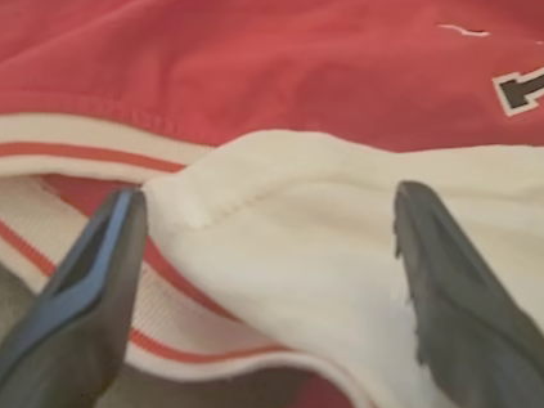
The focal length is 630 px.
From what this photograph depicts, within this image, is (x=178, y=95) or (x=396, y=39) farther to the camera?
(x=396, y=39)

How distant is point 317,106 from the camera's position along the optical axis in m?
0.17

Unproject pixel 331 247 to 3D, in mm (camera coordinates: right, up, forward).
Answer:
(12, -8, 126)

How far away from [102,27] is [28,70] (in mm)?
22

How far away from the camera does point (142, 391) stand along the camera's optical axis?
130 mm

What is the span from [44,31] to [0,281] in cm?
6.6

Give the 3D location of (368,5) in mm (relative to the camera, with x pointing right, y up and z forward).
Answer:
(33, 68, 210)

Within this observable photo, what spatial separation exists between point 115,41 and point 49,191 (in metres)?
0.04

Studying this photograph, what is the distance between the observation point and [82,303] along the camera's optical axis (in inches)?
3.17

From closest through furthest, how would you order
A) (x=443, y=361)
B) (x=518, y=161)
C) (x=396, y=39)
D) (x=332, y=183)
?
(x=443, y=361) < (x=332, y=183) < (x=518, y=161) < (x=396, y=39)

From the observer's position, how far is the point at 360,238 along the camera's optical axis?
0.424 ft

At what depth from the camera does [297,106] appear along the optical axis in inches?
6.69

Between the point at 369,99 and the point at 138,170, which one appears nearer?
the point at 138,170

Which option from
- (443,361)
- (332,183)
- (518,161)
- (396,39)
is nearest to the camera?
(443,361)

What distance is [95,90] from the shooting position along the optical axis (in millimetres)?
149

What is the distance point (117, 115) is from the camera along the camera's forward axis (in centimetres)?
15.0

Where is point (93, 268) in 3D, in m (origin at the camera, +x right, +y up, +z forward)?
(-0.024, -0.009, 0.086)

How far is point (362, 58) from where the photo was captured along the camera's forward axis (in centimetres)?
17.7

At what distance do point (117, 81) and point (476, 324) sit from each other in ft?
0.36

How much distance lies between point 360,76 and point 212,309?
0.08m

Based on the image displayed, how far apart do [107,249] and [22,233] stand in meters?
0.05

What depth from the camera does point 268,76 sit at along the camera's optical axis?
171 mm
